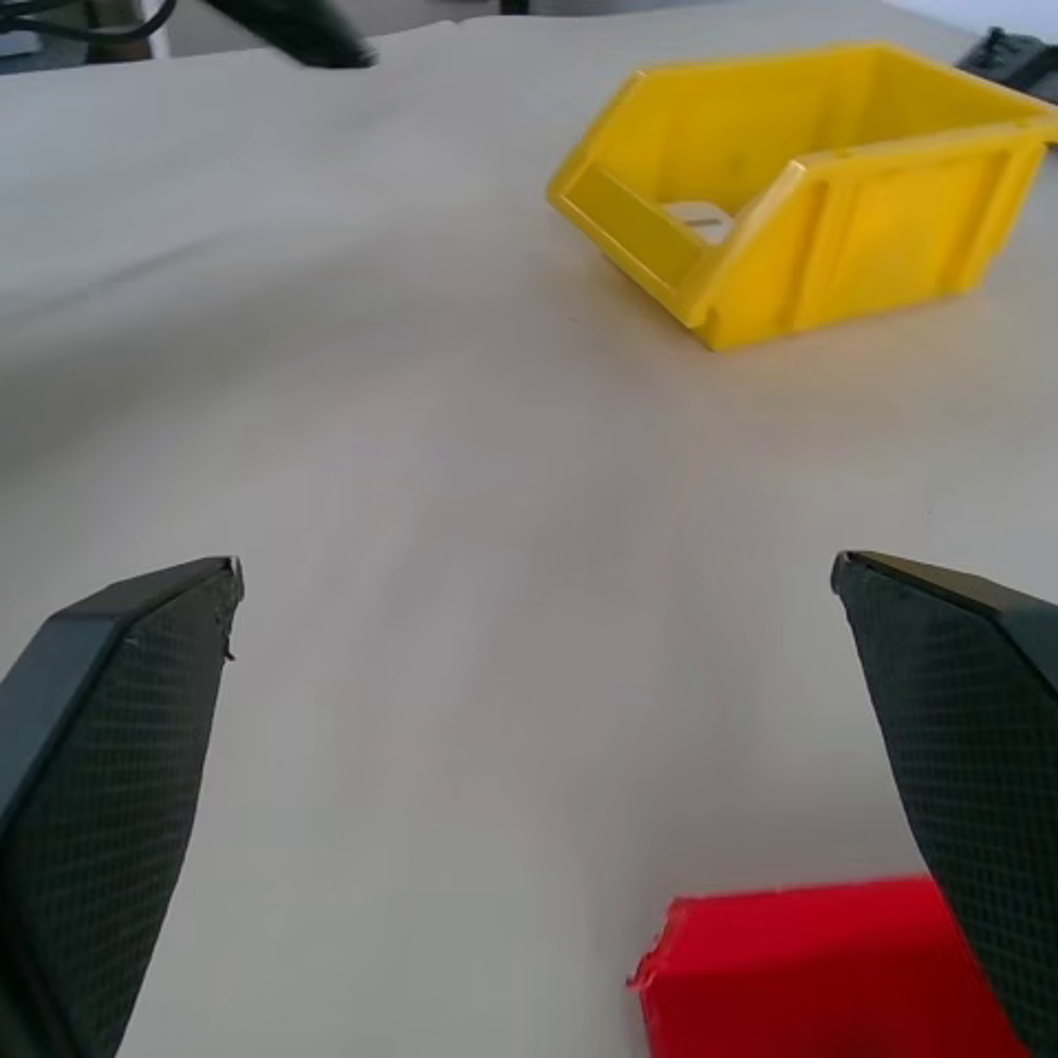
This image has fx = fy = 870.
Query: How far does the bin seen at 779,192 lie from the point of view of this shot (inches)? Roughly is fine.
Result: 12 in
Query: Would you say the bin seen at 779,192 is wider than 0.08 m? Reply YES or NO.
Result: YES
